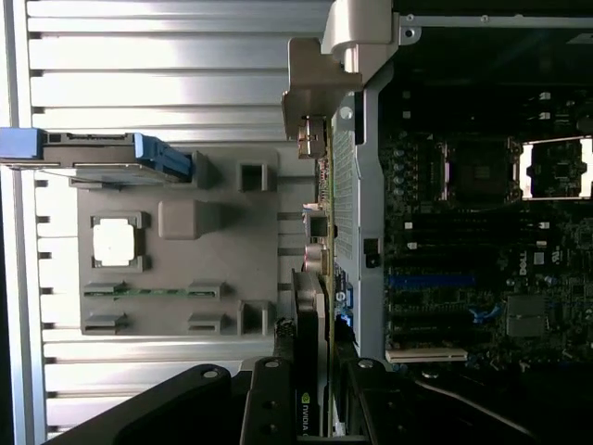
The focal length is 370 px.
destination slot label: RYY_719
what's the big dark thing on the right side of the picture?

it's a dell computer motherboard.

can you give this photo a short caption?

a robot gripper holds an nvidia card between a grey parts fixture and an open computer.

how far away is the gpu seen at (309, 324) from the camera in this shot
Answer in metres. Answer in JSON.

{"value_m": 0.135}

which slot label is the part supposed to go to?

it should go to the slot labelled RYY_719.

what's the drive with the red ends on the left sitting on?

the ends of that drive are actually blue, not red, and it's sitting on the grey fixture.

